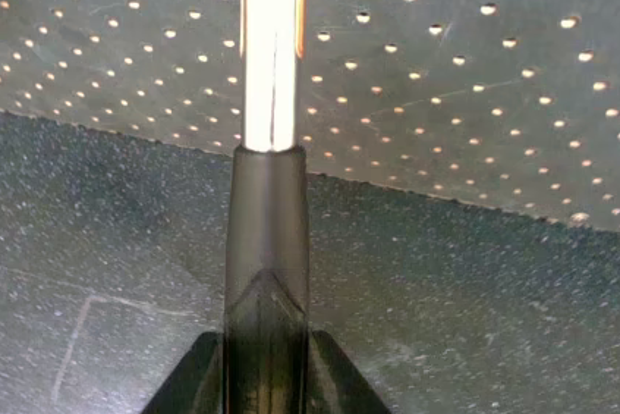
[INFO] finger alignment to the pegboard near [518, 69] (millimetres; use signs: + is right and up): [+91, +30]
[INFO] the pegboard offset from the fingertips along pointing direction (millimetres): 104
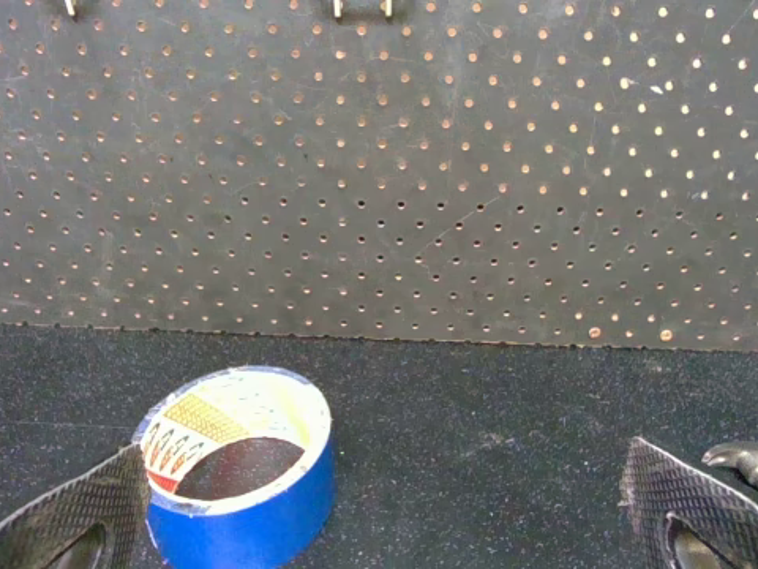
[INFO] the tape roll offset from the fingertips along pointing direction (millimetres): 144
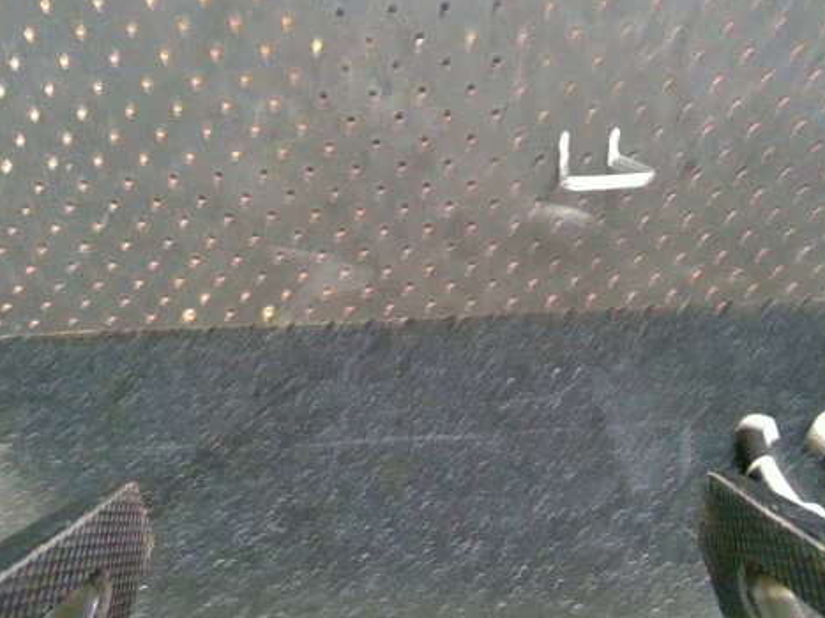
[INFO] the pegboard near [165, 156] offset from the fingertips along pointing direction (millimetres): 241
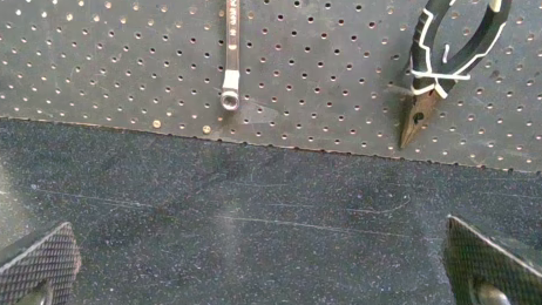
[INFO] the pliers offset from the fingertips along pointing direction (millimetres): 217
